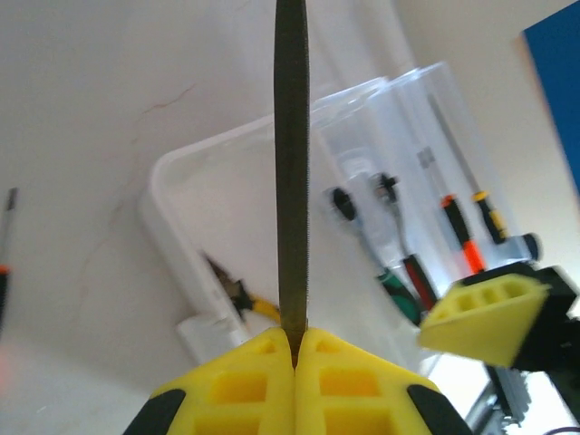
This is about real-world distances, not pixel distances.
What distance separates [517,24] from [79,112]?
24.37 inches

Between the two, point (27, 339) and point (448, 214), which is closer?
point (27, 339)

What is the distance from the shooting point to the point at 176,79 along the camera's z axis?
0.32 metres

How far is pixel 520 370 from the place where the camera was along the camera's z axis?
20.2 cm

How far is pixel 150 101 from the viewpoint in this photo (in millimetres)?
299

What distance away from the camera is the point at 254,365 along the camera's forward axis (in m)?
0.07

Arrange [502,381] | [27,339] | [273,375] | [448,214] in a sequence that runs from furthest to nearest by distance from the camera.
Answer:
[502,381], [448,214], [27,339], [273,375]

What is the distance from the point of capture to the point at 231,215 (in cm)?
32.0

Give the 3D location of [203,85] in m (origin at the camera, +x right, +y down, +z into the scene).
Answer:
(-0.082, -0.123, 0.333)

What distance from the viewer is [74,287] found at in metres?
0.24

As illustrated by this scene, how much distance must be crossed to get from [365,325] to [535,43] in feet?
1.64

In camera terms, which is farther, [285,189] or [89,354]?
[89,354]

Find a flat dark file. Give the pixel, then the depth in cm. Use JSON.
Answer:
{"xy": [292, 163], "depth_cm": 7.3}

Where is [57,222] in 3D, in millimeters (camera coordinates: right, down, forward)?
(-160, 4, 242)

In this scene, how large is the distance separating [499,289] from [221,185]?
0.23 metres

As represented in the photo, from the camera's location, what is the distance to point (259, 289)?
1.057ft

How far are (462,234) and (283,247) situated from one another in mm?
296

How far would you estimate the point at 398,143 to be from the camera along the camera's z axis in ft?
1.03
